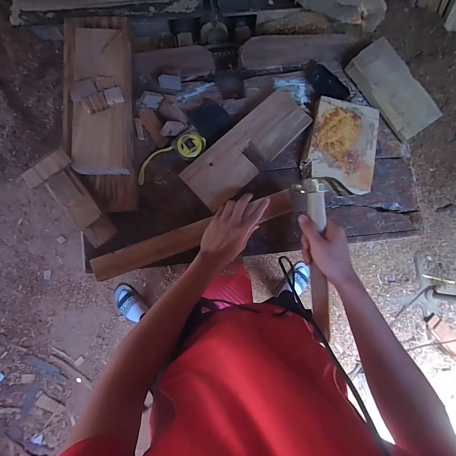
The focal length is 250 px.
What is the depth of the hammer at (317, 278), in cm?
47.1
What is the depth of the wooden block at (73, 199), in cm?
48.8
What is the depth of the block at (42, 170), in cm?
47.4
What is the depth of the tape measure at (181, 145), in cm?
58.6
